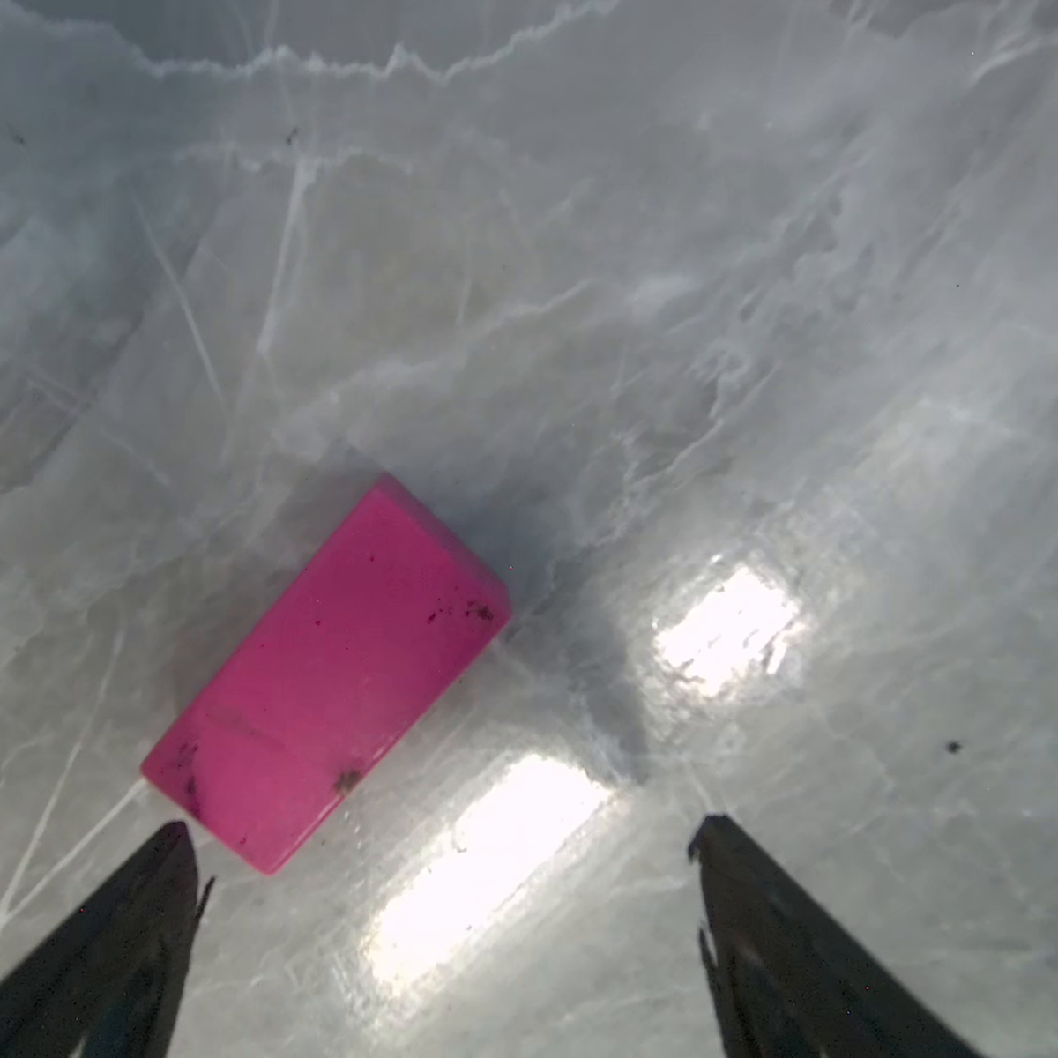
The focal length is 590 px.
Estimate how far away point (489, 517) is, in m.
0.10
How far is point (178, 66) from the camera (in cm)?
9.2
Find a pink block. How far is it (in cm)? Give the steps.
Position in the image: (393, 607)
Edges: (260, 619), (398, 737)
Size in pixels = √((398 − 260)² + (737 − 619)²) = 182 px
Real size ≈ 2.8 cm
Distance = focal length × real size / size in pixels = 590 × 2.8 / 182 = 9.1 cm
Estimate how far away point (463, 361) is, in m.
0.10
